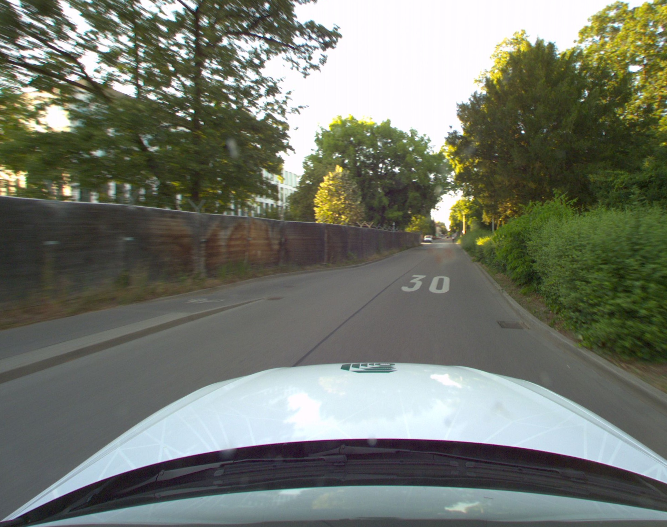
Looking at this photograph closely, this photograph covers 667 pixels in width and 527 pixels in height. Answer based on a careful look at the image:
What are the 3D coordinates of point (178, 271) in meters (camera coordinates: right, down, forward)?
(-4.48, 0.20, 10.23)

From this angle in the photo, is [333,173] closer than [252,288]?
No

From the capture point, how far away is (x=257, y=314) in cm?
724

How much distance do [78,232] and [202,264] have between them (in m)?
3.66

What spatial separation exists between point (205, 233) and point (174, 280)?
1.82 metres

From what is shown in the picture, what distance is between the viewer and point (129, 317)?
6.91 meters

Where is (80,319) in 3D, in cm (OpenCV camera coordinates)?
(-475, 101, 688)

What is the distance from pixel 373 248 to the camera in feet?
78.2

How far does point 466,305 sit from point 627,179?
6239 mm

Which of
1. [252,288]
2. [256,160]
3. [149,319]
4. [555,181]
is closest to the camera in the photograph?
[149,319]

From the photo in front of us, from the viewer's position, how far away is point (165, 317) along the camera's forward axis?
6.73 meters

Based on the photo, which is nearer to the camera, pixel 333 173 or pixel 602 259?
pixel 602 259

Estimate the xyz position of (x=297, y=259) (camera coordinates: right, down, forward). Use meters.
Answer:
(-1.63, -0.21, 15.83)

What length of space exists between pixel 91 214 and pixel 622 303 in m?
10.00

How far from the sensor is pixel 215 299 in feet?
29.6

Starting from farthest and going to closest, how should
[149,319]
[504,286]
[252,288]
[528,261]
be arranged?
1. [252,288]
2. [504,286]
3. [528,261]
4. [149,319]

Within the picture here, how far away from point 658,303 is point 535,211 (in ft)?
19.6

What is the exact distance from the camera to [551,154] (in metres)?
12.3

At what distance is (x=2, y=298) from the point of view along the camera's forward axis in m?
6.59

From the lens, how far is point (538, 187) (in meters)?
13.9

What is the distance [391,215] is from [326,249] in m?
21.1

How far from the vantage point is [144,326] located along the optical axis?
19.9ft

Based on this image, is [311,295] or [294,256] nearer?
[311,295]
